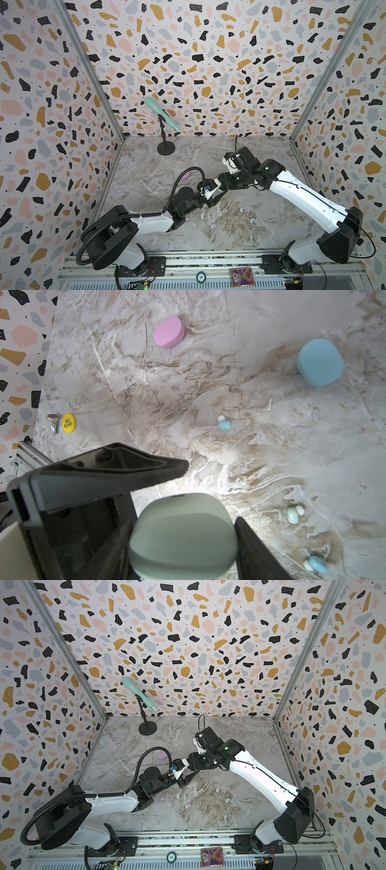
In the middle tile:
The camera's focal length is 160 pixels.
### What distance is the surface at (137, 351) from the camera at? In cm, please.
Depth: 35.0 centimetres.

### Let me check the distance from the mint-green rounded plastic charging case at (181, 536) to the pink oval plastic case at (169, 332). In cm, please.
Just about 31.4 centimetres.

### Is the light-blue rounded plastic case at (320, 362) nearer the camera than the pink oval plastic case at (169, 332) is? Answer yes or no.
yes

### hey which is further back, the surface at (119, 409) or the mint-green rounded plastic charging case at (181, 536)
The surface at (119, 409), it's more distant.

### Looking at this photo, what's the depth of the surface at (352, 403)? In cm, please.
Approximately 23.6 centimetres.

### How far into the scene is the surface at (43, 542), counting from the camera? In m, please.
0.086 metres, roughly.

